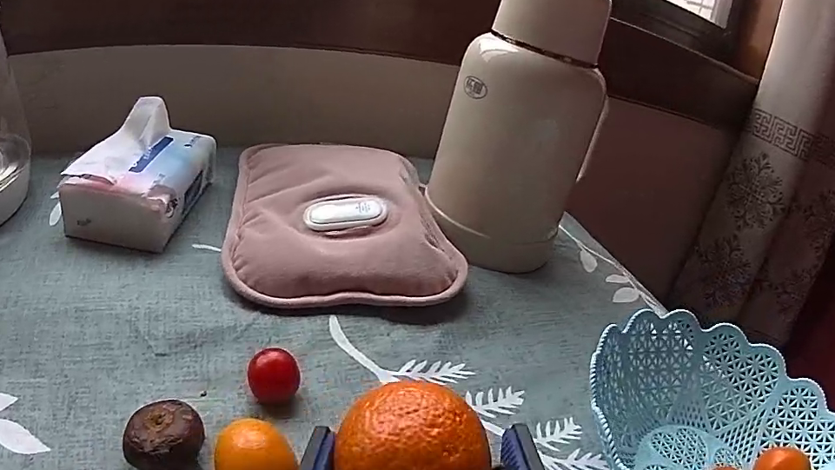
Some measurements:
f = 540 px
To tow the cherry tomato seen at column 274, row 374 toward the nearer side edge of the picture, do you pull it left?

yes

If the big orange seen at column 414, row 460 were mistakenly moved to exactly where the cherry tomato seen at column 274, row 374 is, would it shift to the left or right?

left

Where would you grab the tissue pack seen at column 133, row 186, its left or right side, to pull it out toward the nearest side edge of the image?

left

With y measured upward from the image's bottom edge, which of the cherry tomato seen at column 274, row 374 or the tissue pack comes first when sorting by y descending?

the tissue pack

Which side edge of the frame is the blue basket seen at column 684, row 398 farthest from: left or right?

left

If an editor dragged the two together until they overlapped, respecting occlusion by depth, which of the big orange seen at column 414, row 460 or the tissue pack would get covered?

the tissue pack

